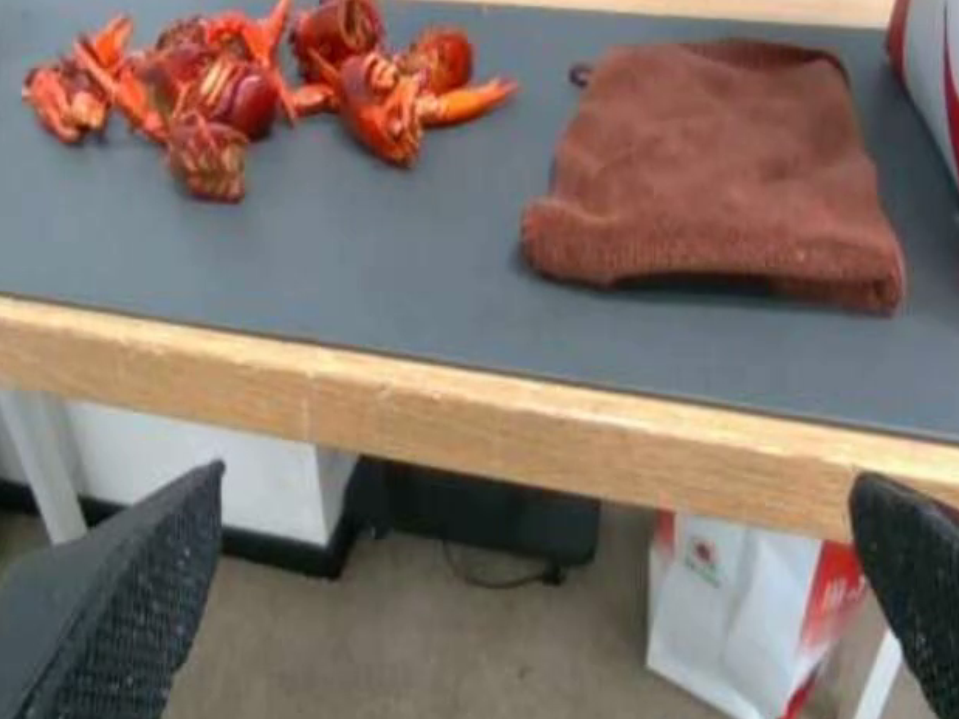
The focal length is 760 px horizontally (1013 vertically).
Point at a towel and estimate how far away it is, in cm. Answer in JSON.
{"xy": [718, 172], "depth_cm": 29.0}
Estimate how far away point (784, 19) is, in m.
0.545
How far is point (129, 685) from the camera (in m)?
0.090
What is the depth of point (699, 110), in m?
0.342
